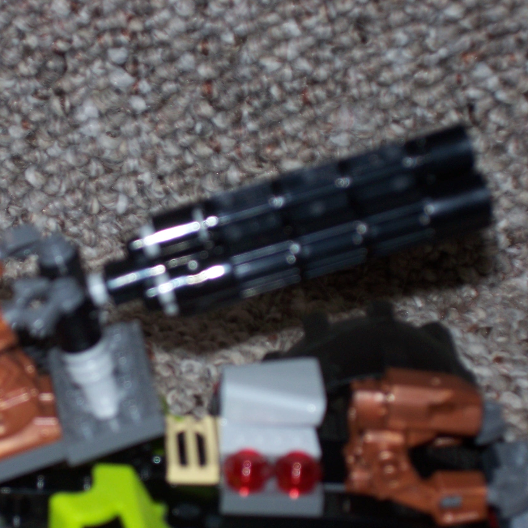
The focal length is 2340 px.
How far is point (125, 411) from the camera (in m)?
0.371
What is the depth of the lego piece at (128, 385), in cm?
37.4
